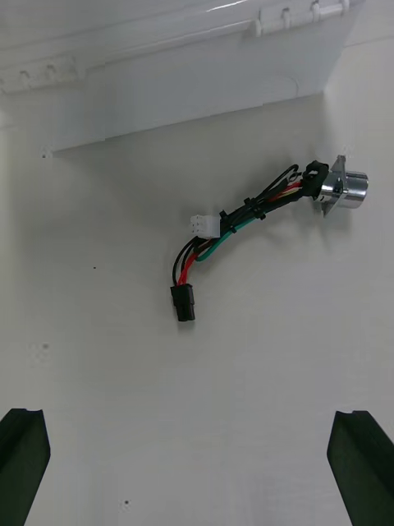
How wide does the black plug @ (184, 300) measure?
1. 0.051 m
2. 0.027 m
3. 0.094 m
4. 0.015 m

4. 0.015 m

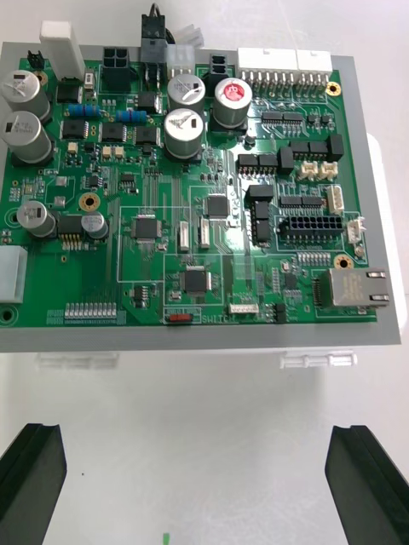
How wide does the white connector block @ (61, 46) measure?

0.015 m

